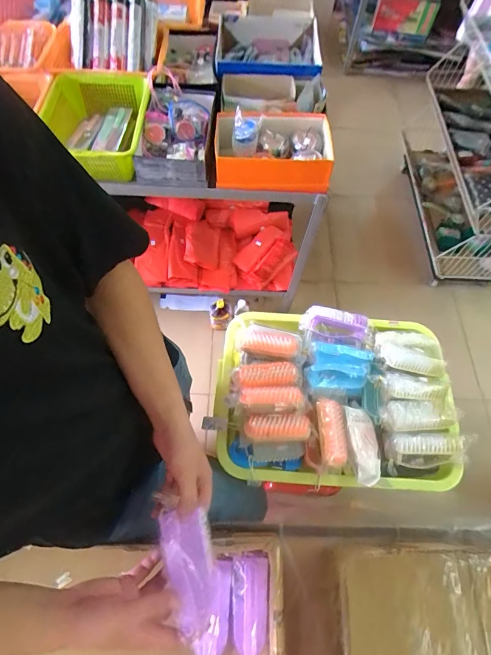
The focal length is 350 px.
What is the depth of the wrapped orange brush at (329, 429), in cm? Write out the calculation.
Opposite edges: (328, 398), (335, 470)
Physical size across the line of sight: about 13.9 cm
Size in the image = sqrt((335 - 328)^2 + (470 - 398)^2) = 72 px
Depth = focal length * physical size / size in the image = 350 * 13.9 / 72 = 67.6 cm
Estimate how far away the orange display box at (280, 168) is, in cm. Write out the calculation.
Opposite edges: (214, 153), (333, 153)
Physical size across the line of sight: about 34.3 cm
Size in the image = 333 - 214 = 119 px
Depth = focal length * physical size / size in the image = 350 * 34.3 / 119 = 100.9 cm
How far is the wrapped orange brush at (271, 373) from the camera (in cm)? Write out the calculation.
Opposite edges: (233, 377), (300, 374)
Physical size across the line of sight: about 13.7 cm
Size in the image = sqrt((300 - 233)^2 + (377 - 374)^2) = 67 px
Depth = focal length * physical size / size in the image = 350 * 13.7 / 67 = 71.6 cm
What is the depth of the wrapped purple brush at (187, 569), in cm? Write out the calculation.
Opposite edges: (172, 510), (192, 645)
Physical size across the line of sight: about 17.2 cm
Size in the image = sqrt((192 - 172)^2 + (645 - 510)^2) = 136 px
Depth = focal length * physical size / size in the image = 350 * 17.2 / 136 = 44.3 cm
